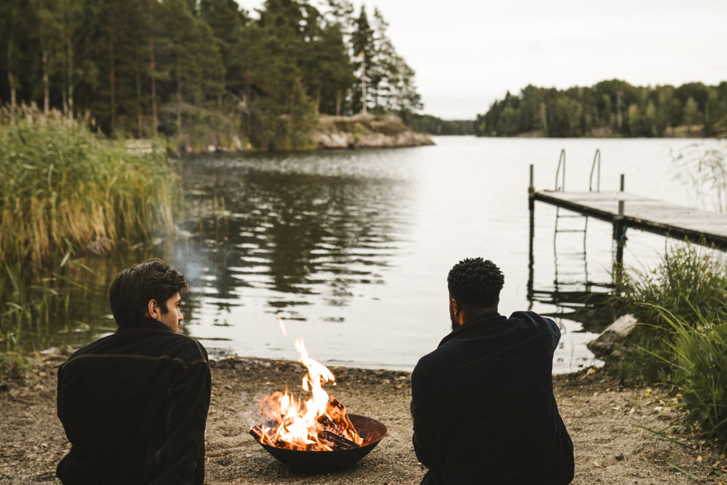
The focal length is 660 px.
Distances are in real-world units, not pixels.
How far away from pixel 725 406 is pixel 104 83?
55.4m

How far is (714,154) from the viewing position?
1606 cm

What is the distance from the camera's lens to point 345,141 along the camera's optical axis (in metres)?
78.8

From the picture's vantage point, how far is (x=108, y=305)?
36.7 ft

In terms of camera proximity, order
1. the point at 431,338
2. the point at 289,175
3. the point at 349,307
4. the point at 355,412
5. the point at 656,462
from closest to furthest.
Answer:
the point at 656,462
the point at 355,412
the point at 431,338
the point at 349,307
the point at 289,175

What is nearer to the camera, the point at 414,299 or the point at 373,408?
the point at 373,408

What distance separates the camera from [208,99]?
69077 mm

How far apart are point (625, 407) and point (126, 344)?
13.9 ft

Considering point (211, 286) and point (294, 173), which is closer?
point (211, 286)

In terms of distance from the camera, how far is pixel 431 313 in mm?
11265

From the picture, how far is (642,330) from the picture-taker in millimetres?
7206

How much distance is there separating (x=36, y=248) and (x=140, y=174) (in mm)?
4395

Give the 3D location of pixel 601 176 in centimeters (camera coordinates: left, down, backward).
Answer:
(-1704, -471, -4620)

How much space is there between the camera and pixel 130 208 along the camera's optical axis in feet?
48.5

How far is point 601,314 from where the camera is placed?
10.7m

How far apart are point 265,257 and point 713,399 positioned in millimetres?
13031

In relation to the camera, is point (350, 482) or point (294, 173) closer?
point (350, 482)

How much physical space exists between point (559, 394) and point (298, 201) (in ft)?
71.0

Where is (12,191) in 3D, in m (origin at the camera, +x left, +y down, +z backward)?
(5.88, -0.85, -11.28)

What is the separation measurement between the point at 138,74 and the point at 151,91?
3.65 metres

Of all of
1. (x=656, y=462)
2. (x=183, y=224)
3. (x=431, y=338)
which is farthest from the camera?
(x=183, y=224)

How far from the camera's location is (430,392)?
126 inches

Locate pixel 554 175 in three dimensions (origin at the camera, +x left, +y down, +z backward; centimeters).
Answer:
(-1422, -496, -4818)
